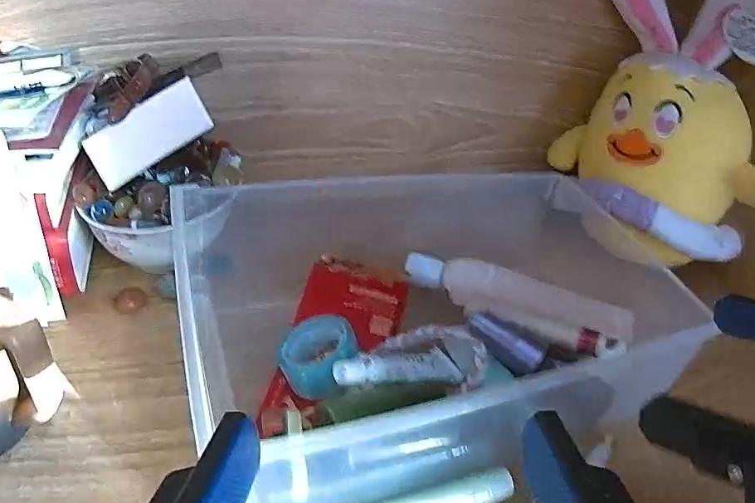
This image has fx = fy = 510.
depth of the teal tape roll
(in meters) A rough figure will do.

0.23m

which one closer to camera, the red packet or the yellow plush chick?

the red packet

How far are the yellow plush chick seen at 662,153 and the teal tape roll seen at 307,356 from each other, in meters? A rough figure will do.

0.29m

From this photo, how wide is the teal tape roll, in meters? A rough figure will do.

0.04m

